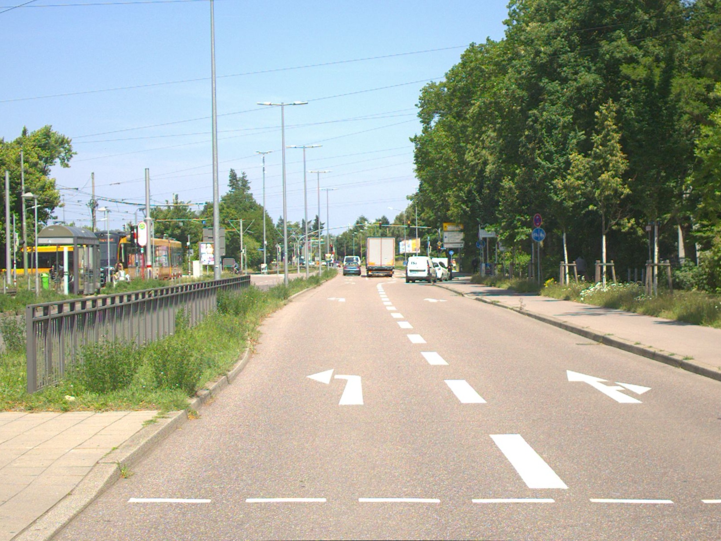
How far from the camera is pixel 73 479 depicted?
10.1m

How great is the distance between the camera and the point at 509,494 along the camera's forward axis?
389 inches

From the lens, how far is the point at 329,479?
10.5m

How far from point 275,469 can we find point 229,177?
101 feet

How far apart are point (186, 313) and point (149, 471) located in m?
15.5

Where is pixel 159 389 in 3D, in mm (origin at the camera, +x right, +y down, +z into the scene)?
(-2037, 1200, 15673)

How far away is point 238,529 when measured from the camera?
28.7 feet

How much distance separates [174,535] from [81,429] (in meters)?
4.49

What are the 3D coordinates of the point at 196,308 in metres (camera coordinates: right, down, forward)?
(-2.84, 0.65, 26.77)

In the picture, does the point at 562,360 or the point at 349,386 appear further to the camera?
the point at 562,360

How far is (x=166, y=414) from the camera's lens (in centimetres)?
1395

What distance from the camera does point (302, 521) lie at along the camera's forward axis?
8877mm

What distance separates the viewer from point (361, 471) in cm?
1098

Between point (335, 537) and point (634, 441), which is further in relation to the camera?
point (634, 441)

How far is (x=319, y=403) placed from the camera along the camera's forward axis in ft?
53.0

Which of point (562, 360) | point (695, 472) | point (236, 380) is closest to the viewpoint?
point (695, 472)

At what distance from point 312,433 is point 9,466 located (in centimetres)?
345

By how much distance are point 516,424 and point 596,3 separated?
47228 mm

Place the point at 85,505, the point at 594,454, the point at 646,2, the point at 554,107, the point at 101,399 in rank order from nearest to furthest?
the point at 85,505
the point at 594,454
the point at 101,399
the point at 646,2
the point at 554,107

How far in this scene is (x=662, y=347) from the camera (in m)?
24.4

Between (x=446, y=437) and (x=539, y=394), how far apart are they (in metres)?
4.47

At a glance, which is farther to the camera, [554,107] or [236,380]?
[554,107]

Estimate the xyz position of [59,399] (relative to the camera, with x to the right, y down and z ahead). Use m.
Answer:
(-2.84, 1.21, 14.60)
